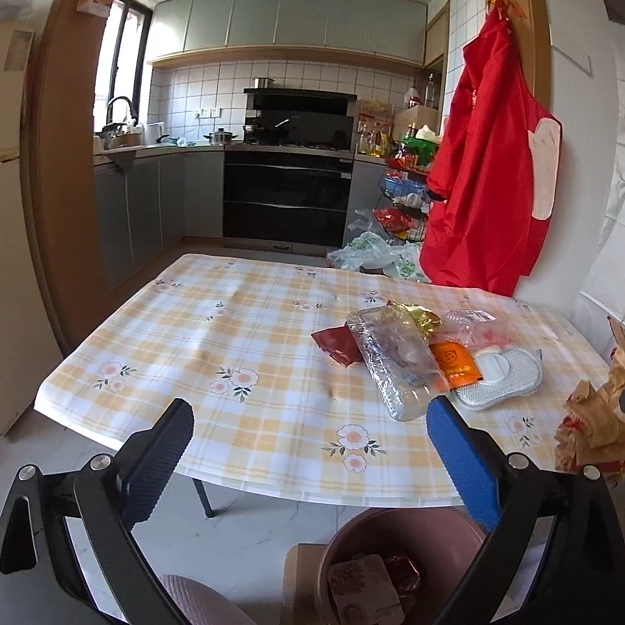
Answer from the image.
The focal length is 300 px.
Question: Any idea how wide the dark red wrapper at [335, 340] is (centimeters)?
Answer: About 4.5 centimeters

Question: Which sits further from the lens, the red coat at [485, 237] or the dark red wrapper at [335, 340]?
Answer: The red coat

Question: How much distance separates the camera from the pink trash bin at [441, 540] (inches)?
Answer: About 13.9 inches

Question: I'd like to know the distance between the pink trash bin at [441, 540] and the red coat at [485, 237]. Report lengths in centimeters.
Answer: About 69.3 centimeters

